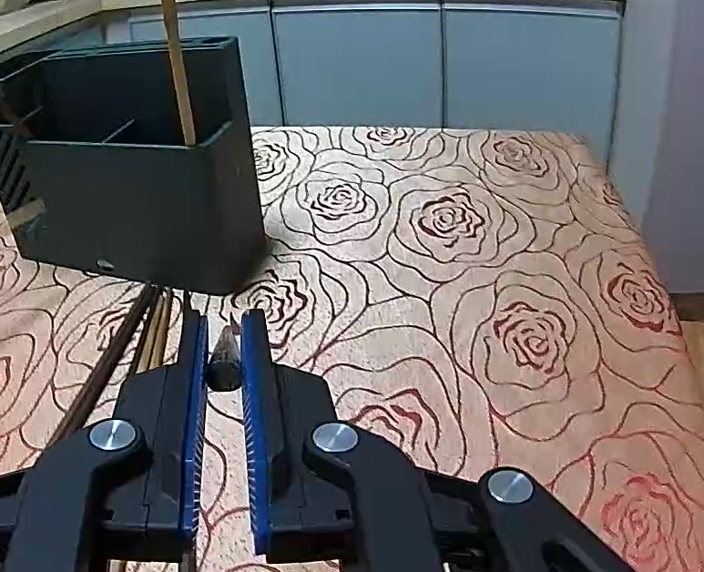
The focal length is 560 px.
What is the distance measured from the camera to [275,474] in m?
0.080

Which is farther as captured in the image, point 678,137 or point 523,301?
point 678,137

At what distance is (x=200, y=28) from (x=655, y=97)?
953mm

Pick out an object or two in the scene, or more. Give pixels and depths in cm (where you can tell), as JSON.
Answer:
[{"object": "holder", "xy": [137, 196], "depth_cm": 34.4}, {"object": "dark chopstick", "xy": [226, 354]}]

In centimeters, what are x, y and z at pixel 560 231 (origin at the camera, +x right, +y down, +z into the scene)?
(17.0, -3.7, 43.1)

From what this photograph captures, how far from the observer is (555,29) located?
0.990 metres

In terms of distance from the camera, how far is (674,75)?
749 millimetres

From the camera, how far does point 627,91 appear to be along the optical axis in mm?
970

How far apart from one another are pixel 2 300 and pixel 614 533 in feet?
1.419

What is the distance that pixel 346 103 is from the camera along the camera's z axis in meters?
1.175

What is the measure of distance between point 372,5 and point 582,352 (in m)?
0.928

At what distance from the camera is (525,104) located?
109.7 cm

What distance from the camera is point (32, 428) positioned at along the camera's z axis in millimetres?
280

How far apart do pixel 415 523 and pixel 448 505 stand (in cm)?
1.2

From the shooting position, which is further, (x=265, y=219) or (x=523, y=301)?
(x=265, y=219)

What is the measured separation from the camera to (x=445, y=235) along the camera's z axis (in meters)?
0.434

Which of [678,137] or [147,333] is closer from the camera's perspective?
[147,333]

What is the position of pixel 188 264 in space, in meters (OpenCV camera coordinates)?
(-0.111, -0.014, 0.372)
